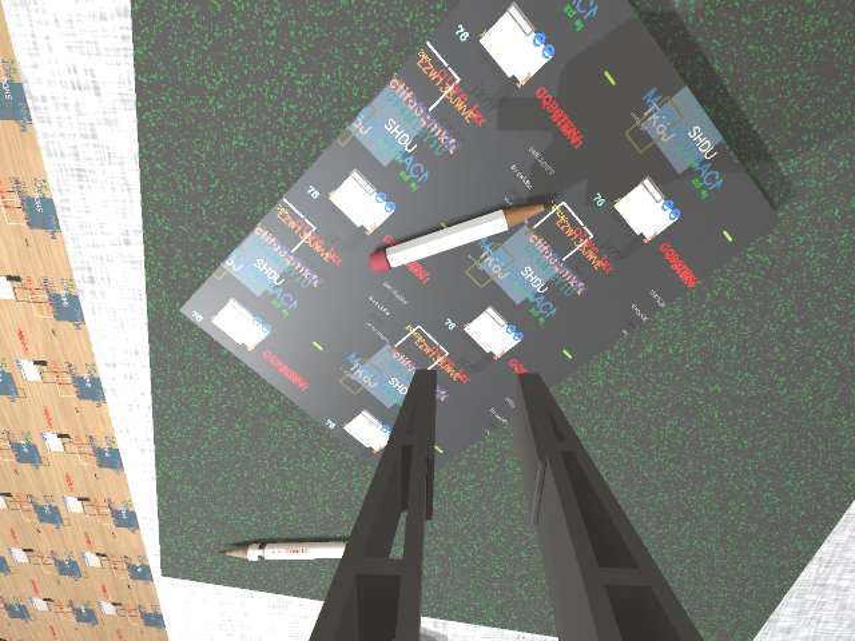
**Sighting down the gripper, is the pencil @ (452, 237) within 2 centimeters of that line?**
Yes.

